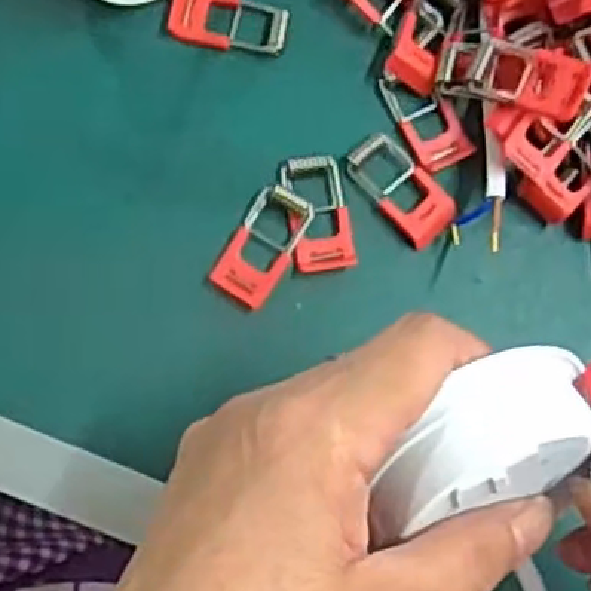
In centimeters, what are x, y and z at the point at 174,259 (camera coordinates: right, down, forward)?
(-3.7, -1.1, 30.7)

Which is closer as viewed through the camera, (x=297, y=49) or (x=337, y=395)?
(x=337, y=395)

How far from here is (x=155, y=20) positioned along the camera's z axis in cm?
32.5

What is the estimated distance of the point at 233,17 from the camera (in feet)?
1.07

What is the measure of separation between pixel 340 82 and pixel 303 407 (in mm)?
146

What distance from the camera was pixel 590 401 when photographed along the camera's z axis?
10.03 inches

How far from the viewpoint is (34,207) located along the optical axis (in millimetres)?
306

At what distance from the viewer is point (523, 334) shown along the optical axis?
32.5 centimetres

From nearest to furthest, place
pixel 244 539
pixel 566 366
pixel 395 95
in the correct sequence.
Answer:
pixel 244 539 → pixel 566 366 → pixel 395 95

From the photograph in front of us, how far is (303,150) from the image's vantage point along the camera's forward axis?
1.053 ft

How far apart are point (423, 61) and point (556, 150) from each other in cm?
5.0

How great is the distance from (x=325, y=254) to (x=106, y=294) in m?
0.07

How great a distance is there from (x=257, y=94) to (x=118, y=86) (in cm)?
4.4

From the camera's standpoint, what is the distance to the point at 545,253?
0.33 m

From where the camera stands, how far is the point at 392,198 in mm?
318

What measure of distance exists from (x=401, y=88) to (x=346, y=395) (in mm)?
143

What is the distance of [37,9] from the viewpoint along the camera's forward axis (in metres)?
0.32

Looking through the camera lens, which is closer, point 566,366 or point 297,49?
point 566,366

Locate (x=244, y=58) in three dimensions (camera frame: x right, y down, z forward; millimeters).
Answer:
(-16, -74, 326)

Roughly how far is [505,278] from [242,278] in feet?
0.28

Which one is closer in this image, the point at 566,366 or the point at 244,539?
the point at 244,539

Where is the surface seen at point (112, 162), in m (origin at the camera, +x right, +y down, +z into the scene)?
(-0.056, -0.040, 0.313)

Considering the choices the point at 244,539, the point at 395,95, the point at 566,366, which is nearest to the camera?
the point at 244,539
